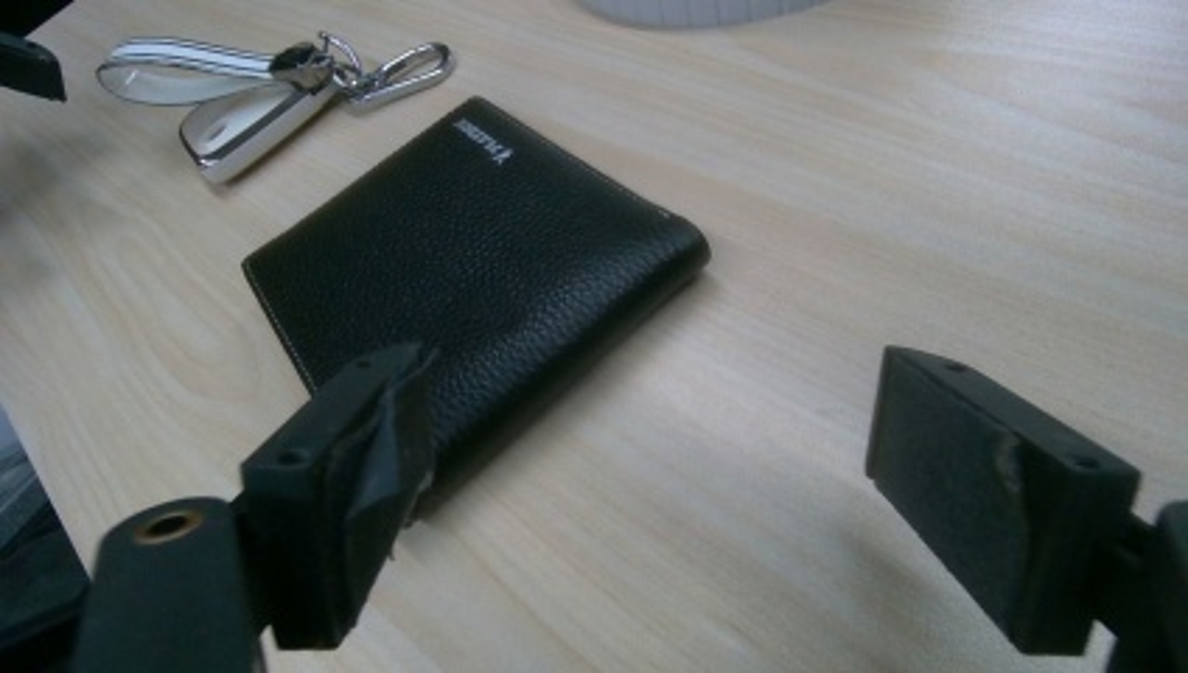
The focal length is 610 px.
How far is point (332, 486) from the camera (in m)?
0.065
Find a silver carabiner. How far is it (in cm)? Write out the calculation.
Location: (418, 68)
Opposite edges: (352, 102), (449, 53)
Size in the image = sqrt((449 - 352)**2 + (102 - 53)**2) = 109 px
Real size ~ 4.4 cm
Depth = focal length * real size / size in the image = 610 * 4.4 / 109 = 24.6 cm
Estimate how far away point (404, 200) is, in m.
0.185
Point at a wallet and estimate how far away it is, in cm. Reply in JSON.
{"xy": [483, 253], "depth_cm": 16.5}
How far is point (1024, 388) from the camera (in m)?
0.125
